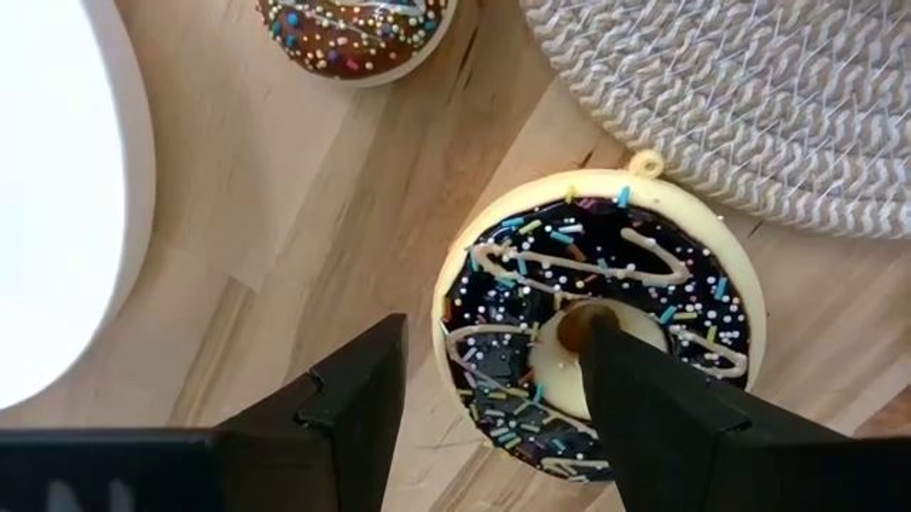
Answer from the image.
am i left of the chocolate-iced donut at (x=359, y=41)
No

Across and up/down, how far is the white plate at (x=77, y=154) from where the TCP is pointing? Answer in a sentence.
For a straight-on approach to the white plate at (x=77, y=154), shift the end effector 108 mm left and 41 mm up.

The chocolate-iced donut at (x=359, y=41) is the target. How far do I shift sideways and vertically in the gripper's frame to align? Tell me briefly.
It's 33 mm left and 66 mm up.

